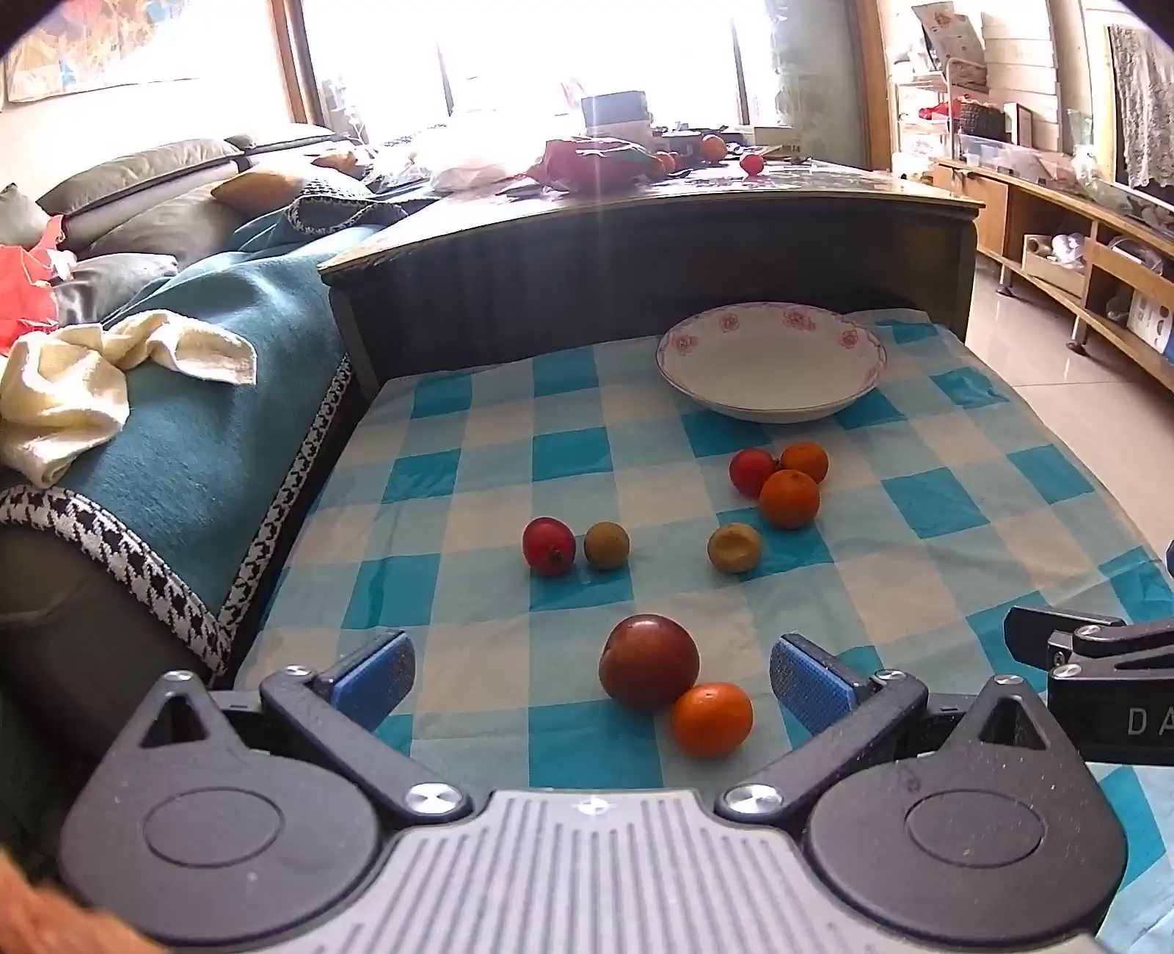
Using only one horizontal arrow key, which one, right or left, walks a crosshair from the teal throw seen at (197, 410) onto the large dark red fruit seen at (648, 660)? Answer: Right.
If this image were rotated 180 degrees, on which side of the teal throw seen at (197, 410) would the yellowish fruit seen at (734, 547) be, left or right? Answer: Left.
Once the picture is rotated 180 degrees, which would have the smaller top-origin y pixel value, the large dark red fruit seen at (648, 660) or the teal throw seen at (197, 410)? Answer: The large dark red fruit.
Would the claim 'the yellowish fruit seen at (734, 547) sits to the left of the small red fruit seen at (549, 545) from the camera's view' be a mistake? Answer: Yes.
